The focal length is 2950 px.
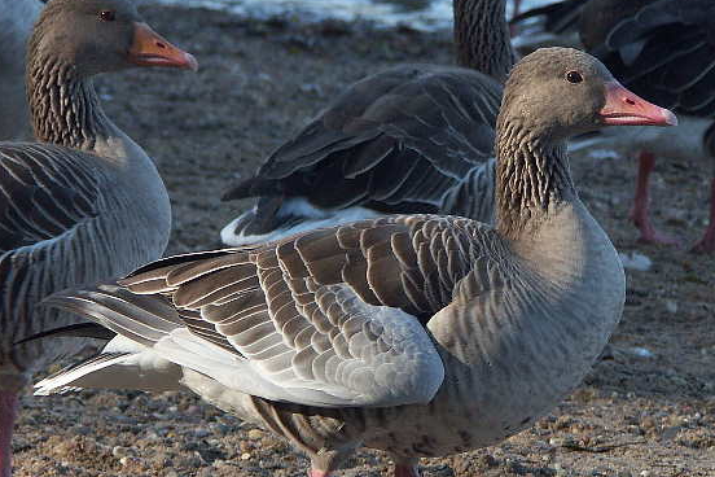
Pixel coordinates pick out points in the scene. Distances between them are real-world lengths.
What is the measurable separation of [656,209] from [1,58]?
4.56m

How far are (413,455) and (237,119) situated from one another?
35.6 feet

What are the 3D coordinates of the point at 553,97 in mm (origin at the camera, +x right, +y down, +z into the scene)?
(625, -448, 9435)

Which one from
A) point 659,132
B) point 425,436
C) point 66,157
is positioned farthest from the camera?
point 659,132

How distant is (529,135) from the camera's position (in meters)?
9.50

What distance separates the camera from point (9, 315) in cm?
985

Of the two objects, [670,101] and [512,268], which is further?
[670,101]

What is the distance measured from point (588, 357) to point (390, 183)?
3.89 meters

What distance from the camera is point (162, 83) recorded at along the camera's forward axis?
21.6 metres

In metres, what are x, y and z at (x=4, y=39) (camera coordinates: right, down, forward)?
(-1.84, -1.04, 15.33)

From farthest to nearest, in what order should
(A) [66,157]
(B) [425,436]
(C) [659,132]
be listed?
(C) [659,132], (A) [66,157], (B) [425,436]

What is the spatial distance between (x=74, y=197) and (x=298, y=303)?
72.6 inches

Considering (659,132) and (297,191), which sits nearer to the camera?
(297,191)

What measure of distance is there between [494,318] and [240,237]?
3.83m

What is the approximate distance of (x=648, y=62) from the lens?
16.2 meters

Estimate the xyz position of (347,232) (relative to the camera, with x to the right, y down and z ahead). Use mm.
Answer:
(-30, -18, 9050)

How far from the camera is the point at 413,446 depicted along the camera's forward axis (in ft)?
29.0

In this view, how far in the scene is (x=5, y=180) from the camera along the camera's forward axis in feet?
33.3

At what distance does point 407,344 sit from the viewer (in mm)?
8237

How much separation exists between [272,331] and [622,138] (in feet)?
23.9

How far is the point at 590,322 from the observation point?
344 inches

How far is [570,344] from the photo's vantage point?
340 inches

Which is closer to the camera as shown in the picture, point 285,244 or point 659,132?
point 285,244
